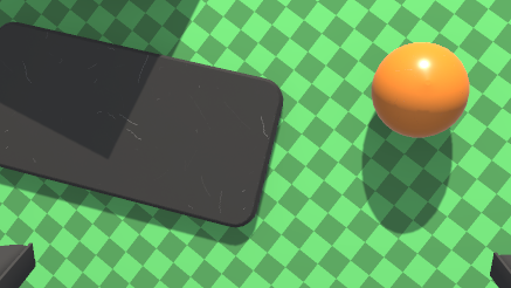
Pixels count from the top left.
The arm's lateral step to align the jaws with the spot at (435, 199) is 8.2 cm right.
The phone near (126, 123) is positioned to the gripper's left.
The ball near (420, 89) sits 13.6 cm from the gripper's fingertips.
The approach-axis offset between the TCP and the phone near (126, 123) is 16.3 cm.
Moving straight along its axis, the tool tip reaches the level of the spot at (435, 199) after 14.0 cm.
